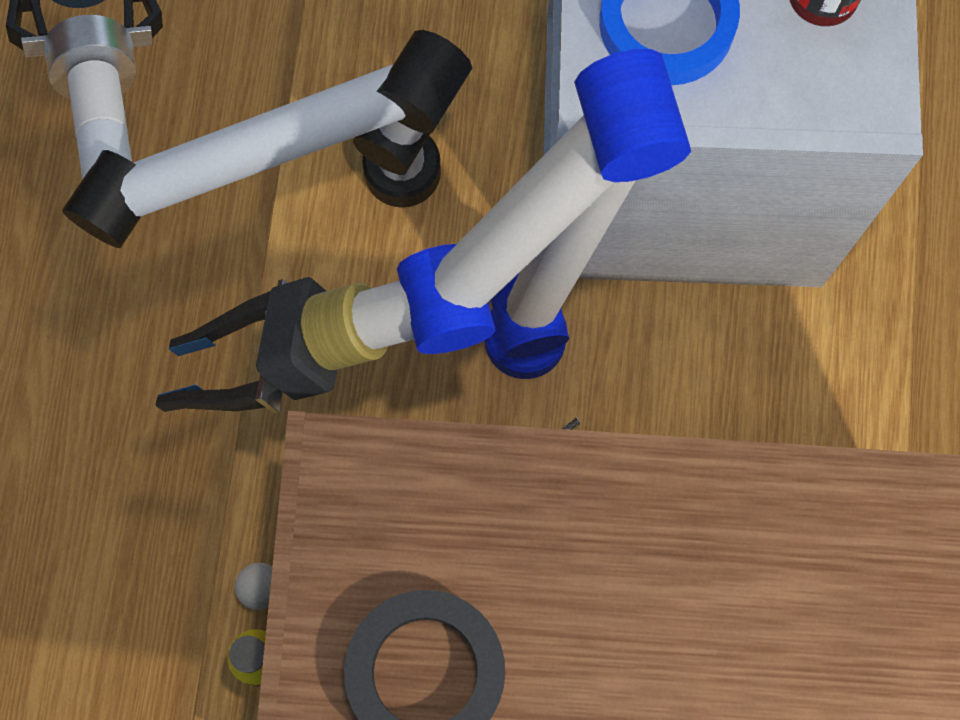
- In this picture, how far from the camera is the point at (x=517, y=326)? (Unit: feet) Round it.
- In camera coordinates, the point at (x=517, y=326) has a depth of 4 ft.
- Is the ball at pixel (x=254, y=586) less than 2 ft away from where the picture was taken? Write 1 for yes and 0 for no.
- 0
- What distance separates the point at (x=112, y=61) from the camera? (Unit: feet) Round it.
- By my estimate, the point at (x=112, y=61) is 4 ft from the camera.
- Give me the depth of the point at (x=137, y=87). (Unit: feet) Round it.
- The point at (x=137, y=87) has a depth from the camera of 8 ft.
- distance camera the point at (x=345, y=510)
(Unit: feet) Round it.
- The point at (x=345, y=510) appears at a camera distance of 4 ft.
